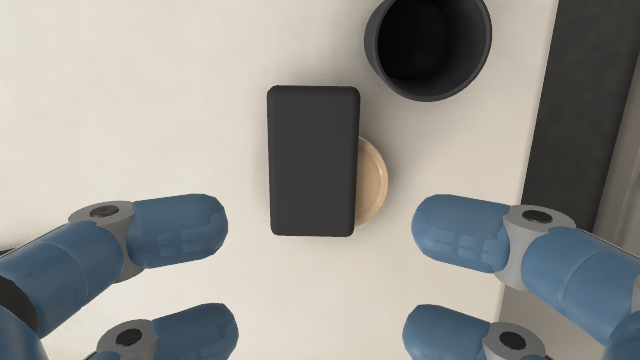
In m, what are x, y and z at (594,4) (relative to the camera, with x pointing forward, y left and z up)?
(1.046, -0.705, 0.451)

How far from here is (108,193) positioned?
0.43 metres

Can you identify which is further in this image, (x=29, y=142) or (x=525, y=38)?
(x=29, y=142)

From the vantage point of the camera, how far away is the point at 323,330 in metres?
0.49

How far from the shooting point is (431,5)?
360 mm

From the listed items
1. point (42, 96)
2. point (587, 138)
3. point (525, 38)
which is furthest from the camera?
point (587, 138)

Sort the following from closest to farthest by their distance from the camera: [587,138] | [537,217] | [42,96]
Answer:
[537,217] < [42,96] < [587,138]

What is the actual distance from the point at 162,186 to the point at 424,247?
37.6 cm

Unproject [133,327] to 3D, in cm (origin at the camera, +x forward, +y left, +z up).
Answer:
(11.6, 5.3, -4.2)

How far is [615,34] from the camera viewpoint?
1069mm

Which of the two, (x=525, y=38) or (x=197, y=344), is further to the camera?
(x=525, y=38)

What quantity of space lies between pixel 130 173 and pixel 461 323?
15.49 inches

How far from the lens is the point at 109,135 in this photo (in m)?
0.41

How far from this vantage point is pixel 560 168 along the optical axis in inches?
47.15

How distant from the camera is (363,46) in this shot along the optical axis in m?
0.38

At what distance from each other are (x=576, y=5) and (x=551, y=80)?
19.0cm

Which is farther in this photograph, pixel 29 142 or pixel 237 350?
pixel 237 350

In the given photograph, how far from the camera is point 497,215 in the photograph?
0.324 ft

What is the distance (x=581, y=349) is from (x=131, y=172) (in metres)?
0.85

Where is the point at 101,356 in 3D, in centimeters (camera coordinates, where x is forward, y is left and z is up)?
(10.5, 5.6, -4.5)

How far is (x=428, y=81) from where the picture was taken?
35.3cm

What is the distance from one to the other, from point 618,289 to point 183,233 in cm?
9.3

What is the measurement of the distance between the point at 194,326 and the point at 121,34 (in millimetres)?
349
